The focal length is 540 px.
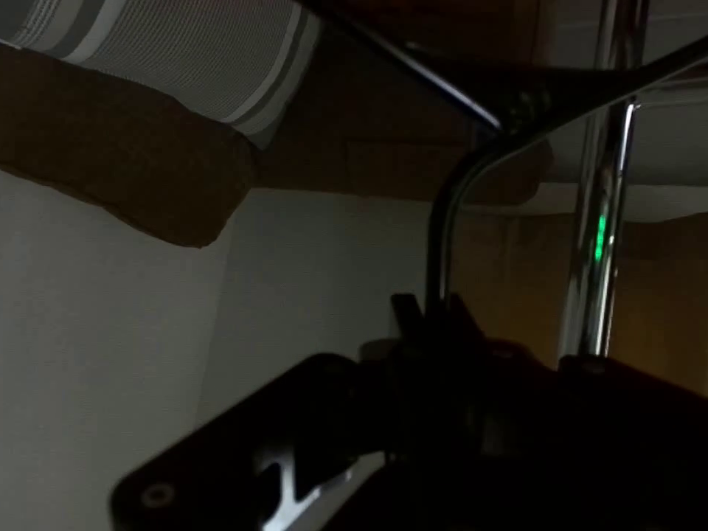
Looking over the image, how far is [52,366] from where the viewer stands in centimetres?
125.2

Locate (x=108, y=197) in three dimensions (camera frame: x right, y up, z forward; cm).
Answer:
(-48.8, 13.6, 105.3)

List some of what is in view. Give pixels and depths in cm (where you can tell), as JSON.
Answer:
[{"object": "black hanger", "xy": [439, 236]}, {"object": "round screw", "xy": [158, 494], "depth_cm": 8.1}]

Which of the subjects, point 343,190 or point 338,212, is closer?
point 343,190

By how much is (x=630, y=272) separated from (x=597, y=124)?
2.894 feet

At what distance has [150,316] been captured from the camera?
58.03 inches

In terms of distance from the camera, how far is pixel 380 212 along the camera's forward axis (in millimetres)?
1529

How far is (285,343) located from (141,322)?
1.340 ft

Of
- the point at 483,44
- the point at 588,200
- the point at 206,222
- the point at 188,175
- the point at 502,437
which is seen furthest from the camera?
the point at 206,222

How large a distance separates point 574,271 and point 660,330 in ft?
2.75

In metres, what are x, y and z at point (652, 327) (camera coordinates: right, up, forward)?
(0.557, -0.117, 1.046)

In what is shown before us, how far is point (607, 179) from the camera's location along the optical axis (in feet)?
1.07

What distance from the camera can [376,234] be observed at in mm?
1526

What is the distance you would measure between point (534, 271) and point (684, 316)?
292 millimetres

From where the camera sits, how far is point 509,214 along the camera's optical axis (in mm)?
1269

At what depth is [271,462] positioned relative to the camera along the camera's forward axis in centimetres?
9.5

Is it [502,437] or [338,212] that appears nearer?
[502,437]

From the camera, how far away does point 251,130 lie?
1.11 m
